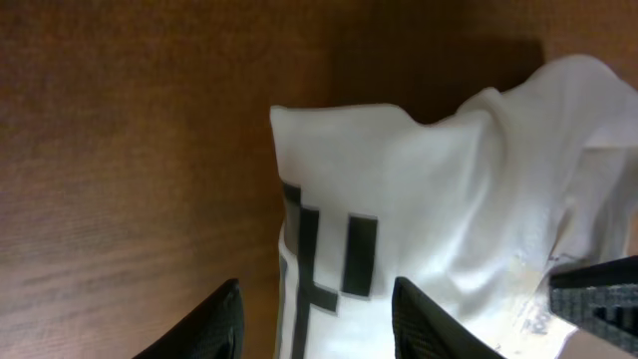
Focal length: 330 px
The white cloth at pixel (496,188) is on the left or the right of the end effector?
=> Right
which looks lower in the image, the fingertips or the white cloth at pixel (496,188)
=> The fingertips
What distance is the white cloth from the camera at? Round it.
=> ~5 in
